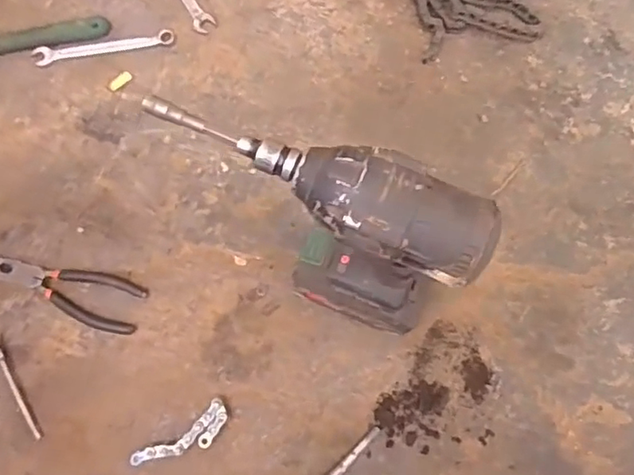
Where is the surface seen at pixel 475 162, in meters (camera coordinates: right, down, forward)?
(0.177, -0.084, 0.622)

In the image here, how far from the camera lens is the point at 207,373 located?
0.549 m

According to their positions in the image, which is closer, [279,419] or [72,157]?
[279,419]

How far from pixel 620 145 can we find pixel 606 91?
0.072m

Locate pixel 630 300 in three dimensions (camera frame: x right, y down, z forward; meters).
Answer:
(0.326, 0.065, 0.580)

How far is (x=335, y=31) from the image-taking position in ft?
2.165

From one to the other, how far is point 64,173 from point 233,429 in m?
0.319

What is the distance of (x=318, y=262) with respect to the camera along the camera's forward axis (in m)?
0.492

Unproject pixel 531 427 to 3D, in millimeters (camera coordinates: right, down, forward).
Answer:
(208, 183, 546)

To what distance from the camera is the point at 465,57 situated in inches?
25.67

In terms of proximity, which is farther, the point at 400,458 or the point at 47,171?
the point at 47,171

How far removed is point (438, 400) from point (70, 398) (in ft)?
1.159

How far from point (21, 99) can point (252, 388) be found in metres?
0.407

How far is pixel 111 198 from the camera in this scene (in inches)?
23.33

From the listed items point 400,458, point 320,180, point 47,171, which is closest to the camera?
point 320,180

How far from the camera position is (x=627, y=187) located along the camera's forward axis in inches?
24.20

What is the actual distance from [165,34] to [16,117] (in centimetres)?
18.7

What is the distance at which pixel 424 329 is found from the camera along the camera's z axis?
0.568m

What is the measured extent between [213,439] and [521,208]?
394 mm

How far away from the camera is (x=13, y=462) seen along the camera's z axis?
0.530 meters

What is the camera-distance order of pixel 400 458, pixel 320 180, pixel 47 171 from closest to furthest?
pixel 320 180, pixel 400 458, pixel 47 171

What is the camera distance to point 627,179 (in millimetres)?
618

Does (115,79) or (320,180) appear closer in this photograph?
(320,180)
